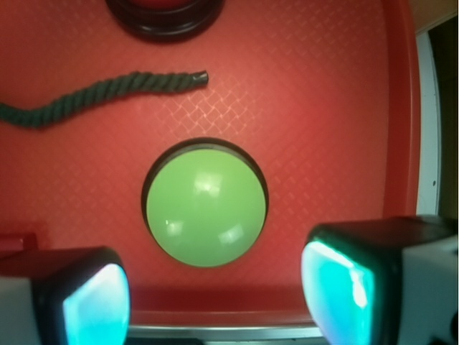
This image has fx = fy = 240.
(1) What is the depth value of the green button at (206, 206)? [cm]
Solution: approx. 13.8cm
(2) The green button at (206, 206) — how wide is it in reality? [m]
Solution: approx. 0.071m
